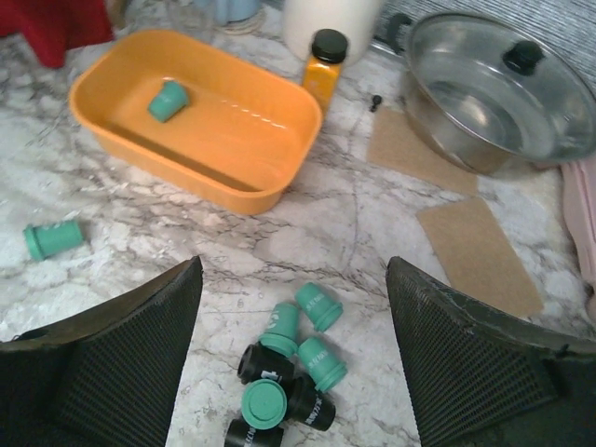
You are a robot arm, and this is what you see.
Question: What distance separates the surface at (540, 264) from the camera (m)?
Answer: 0.444 m

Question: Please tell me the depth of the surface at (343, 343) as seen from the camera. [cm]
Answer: 36.3 cm

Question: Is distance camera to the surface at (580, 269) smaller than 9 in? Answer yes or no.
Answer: No

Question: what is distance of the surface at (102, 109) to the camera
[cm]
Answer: 40.8 cm

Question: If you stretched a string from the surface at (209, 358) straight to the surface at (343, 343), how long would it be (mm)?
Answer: 129 mm

